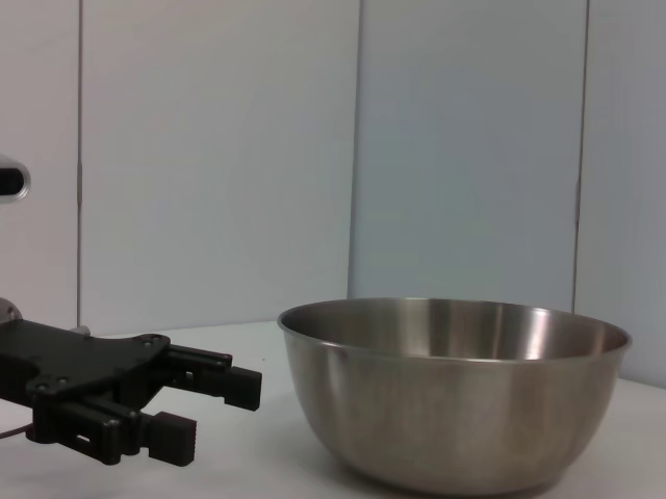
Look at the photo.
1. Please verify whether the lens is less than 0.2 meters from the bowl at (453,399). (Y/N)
N
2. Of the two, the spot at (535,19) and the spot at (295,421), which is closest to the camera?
The spot at (295,421)
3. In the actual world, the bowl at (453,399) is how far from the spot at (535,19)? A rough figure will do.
About 0.56 meters
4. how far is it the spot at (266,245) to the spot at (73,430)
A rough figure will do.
About 0.62 meters
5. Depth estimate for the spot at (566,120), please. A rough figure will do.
About 0.72 meters
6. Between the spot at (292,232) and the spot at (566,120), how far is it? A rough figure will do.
About 0.41 meters
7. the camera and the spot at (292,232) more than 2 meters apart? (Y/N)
N
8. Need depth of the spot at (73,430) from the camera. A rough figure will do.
About 0.29 meters
